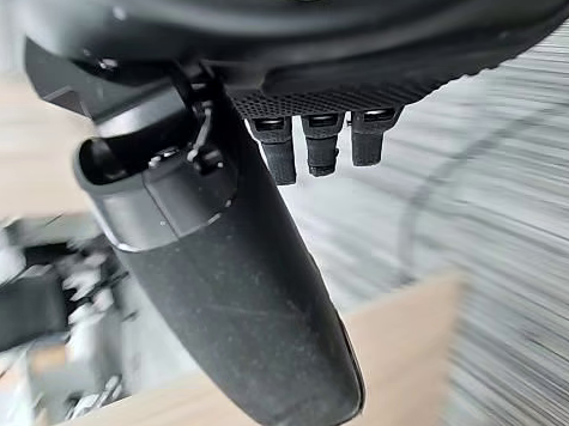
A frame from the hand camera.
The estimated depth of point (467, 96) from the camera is 24.6 inches.
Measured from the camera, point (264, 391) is 2.9 inches away.
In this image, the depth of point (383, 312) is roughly 18.1 inches.
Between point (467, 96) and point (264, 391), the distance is 26.7 inches.
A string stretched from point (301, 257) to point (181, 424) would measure 11.8 inches.
